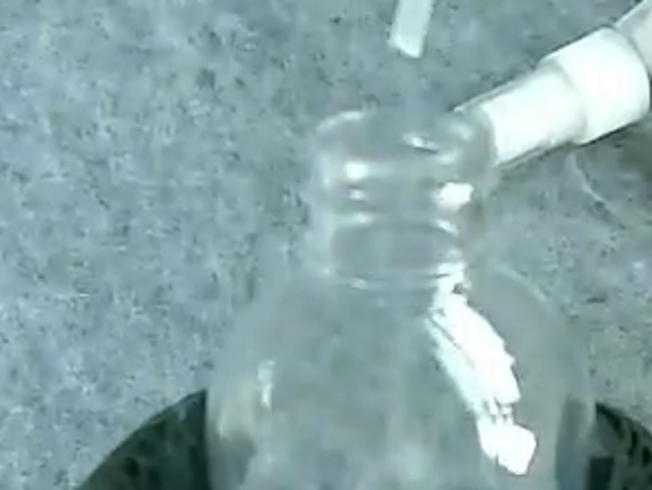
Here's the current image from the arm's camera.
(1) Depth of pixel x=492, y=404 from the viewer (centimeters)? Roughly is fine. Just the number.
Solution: 13
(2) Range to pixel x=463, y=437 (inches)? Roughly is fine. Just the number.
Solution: 5
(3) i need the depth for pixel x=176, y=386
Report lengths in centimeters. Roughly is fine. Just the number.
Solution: 21
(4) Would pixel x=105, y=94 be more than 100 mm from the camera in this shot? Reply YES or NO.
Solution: YES
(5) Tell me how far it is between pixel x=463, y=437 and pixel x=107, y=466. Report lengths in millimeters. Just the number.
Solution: 45
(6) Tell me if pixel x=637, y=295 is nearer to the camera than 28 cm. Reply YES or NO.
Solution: YES
